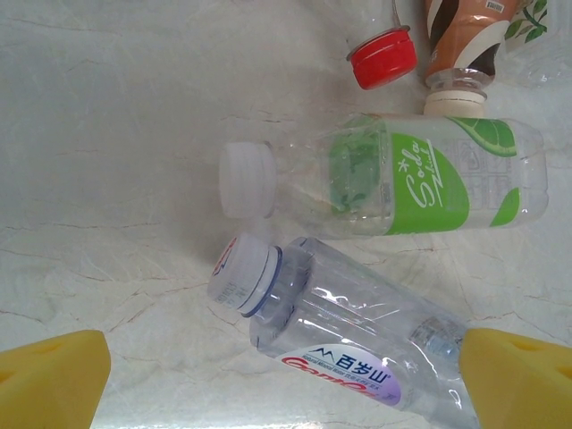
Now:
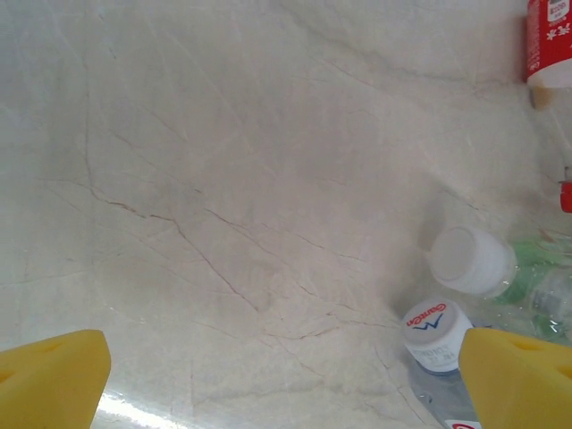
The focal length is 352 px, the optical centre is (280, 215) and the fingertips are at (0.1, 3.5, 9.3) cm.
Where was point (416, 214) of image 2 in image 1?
[202, 153]
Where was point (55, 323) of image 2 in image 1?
out of view
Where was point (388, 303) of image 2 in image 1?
[205, 257]
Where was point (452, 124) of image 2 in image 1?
[210, 42]
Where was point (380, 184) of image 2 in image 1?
[143, 135]
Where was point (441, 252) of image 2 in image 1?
[221, 182]
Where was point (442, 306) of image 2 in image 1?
[234, 240]
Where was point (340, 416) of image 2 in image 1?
[196, 392]
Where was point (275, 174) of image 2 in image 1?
out of view
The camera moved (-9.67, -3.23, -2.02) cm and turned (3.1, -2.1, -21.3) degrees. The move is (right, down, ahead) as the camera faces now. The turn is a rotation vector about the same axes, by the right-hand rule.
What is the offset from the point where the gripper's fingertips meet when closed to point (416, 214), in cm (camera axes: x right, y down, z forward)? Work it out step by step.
In image 1: (202, 153)
Lens distortion: small
Without the rotation = (202, 153) rotated by (-3.1, 2.1, 21.3) degrees = (240, 151)
Disparity in x = 240 - 416 = -176 px
Pixels from centre = 240 - 280 = -40 px
Depth = (focal length · move right - pixels from centre · move ahead) / disparity = (352 · (-9.67) - (-40) · (-2.02)) / (-176) = (-3403.84 - 80.8) / (-176) = -3484.64 / (-176) = 19.8 cm
Right of the camera = (x - centre x) · depth / focal length = (416 - 280) · 19.8 / 352 = 7.7 cm
Down from the camera = (y - centre y) · depth / focal length = (214 - 215) · 19.8 / 352 = -0.1 cm
From the fingertips = (right, down, depth) - fingertips = (7.7, -0.1, 19.8) - (0.1, 3.5, 9.3) = (7.6, -3.6, 10.5) cm
Is that point where the fingertips would close? no
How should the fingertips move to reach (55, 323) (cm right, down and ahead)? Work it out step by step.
In image 1: out of view, so can't triangulate
Depth by eye ≈ 14.5 cm
Right of the camera = (x - centre x) · depth / focal length = (55 - 280) · 14.5 / 352 = -9.3 cm
Down from the camera = (y - centre y) · depth / focal length = (323 - 215) · 14.5 / 352 = 4.4 cm
From the fingertips = (right, down, depth) - fingertips = (-9.3, 4.4, 14.5) - (0.1, 3.5, 9.3) = (-9.4, 0.9, 5.2) cm
Is that point where the fingertips would close? no
